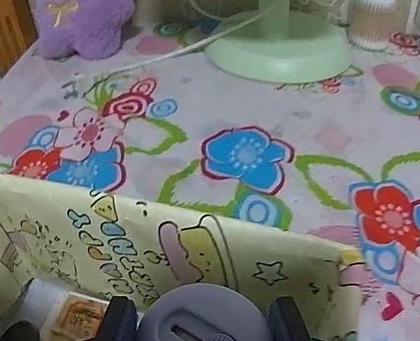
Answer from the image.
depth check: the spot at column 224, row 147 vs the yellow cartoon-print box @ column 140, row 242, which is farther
The spot at column 224, row 147.

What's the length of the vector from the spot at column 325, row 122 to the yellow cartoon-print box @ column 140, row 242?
24.5 cm.

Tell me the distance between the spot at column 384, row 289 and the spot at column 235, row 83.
25.9 cm.

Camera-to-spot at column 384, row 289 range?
22.9 cm.

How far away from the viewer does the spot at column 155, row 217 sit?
15.8 cm.

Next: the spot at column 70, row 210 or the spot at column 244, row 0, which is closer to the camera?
The spot at column 70, row 210.

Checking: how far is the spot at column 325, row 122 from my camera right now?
35.7 cm.

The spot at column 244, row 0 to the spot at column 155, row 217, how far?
45.3 cm.

